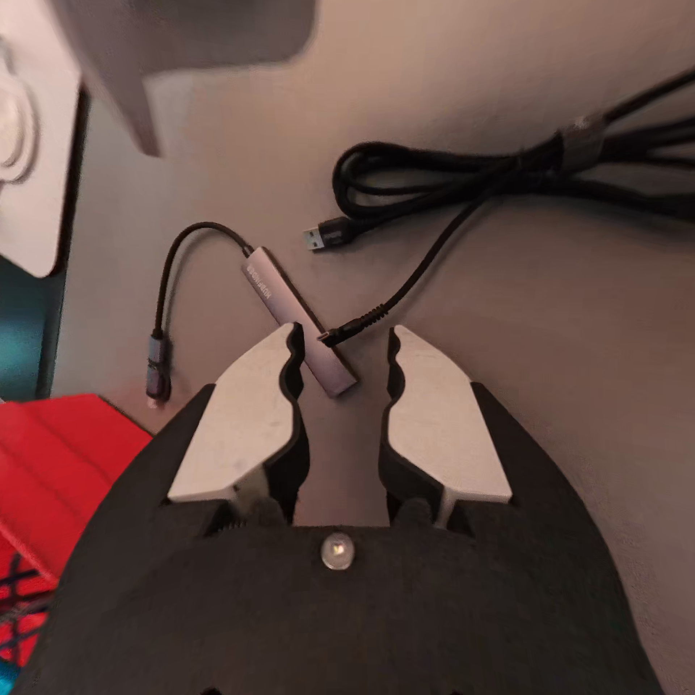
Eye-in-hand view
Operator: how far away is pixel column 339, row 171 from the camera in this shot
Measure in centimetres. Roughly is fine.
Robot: 16 centimetres
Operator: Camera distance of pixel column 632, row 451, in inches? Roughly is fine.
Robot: 5 inches
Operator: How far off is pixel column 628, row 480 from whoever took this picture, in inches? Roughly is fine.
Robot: 5 inches
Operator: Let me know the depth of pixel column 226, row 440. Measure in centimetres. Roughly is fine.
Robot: 7 centimetres
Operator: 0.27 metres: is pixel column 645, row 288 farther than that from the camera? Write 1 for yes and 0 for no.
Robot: 0
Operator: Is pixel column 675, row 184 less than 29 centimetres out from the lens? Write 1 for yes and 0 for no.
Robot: 1
